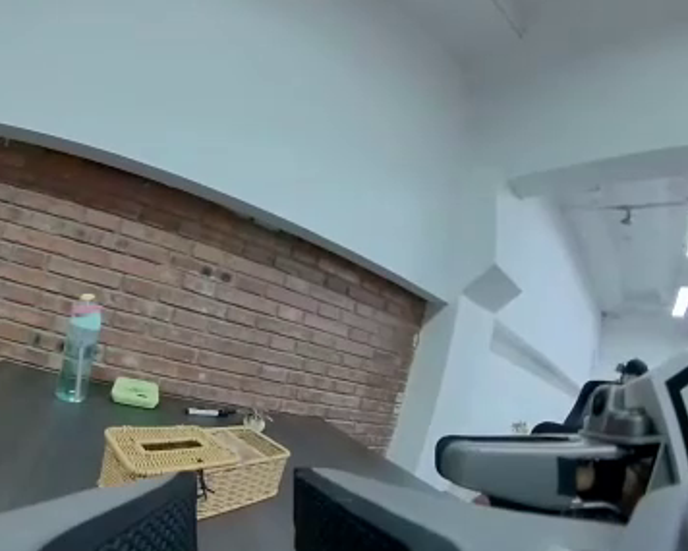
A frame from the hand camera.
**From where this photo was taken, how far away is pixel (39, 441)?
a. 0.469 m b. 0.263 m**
b

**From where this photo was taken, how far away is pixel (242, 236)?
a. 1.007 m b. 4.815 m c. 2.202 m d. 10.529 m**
a

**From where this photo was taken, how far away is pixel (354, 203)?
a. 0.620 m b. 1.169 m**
b

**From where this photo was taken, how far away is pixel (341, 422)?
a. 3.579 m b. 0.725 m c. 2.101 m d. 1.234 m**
d

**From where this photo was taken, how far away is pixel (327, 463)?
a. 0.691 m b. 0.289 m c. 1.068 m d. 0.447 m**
a

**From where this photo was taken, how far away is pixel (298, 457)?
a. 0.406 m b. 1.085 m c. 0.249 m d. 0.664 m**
d

